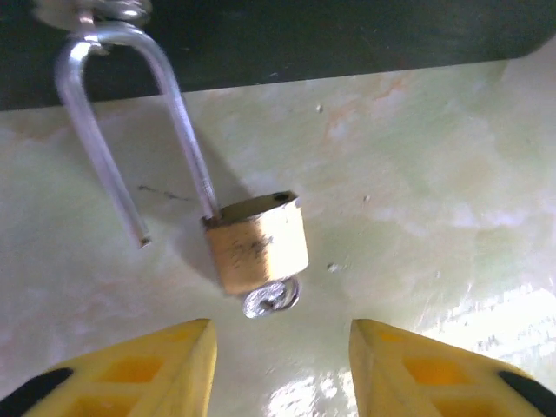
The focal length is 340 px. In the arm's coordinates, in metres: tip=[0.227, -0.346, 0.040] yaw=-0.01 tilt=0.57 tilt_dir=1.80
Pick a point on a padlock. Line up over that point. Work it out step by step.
Padlock: pixel (255, 236)
Where the gripper would land: (293, 295)
Offset right in the picture ≈ -0.008 m
Offset up in the picture ≈ 0.021 m
Picture right, in the arm's axes = (cos(yaw), sin(yaw)) = (cos(-0.01), sin(-0.01)) = (1.000, -0.010)
Picture up, in the arm's axes = (-sin(yaw), cos(yaw)) = (0.010, 1.000)
Move = offset right × picture right + offset up × picture up = -0.008 × (1.000, -0.010) + 0.021 × (0.010, 1.000) = (-0.008, 0.021) m
Goal = tip + move = (0.227, -0.346) + (-0.008, 0.021) = (0.219, -0.325) m
Distance to move = √((-0.008)² + 0.021²) = 0.022 m
Lined up before the move (within 0.02 m)? 0.022 ≥ 0.02, so no
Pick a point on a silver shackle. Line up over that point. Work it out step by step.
Silver shackle: pixel (115, 32)
Where the gripper would land: (293, 295)
Offset right in the picture ≈ -0.032 m
Offset up in the picture ≈ 0.065 m
Picture right, in the arm's axes = (cos(yaw), sin(yaw)) = (cos(-0.01), sin(-0.01)) = (1.000, -0.010)
Picture up, in the arm's axes = (-sin(yaw), cos(yaw)) = (0.010, 1.000)
Move = offset right × picture right + offset up × picture up = -0.032 × (1.000, -0.010) + 0.065 × (0.010, 1.000) = (-0.031, 0.065) m
Goal = tip + move = (0.227, -0.346) + (-0.031, 0.065) = (0.196, -0.281) m
Distance to move = √((-0.031)² + 0.065²) = 0.072 m
Lined up before the move (within 0.02 m)? 0.072 ≥ 0.02, so no
